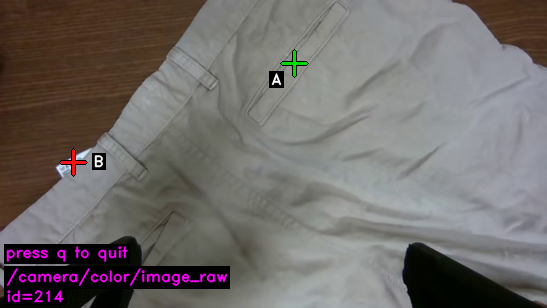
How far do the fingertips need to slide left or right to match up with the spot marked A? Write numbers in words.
Right by two centimetres
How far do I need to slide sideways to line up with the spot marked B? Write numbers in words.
Left by nineteen centimetres
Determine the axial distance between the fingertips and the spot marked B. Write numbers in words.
Sixteen centimetres
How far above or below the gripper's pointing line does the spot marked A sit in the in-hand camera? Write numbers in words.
Up by three centimetres
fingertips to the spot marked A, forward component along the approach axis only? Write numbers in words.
Twenty-three centimetres
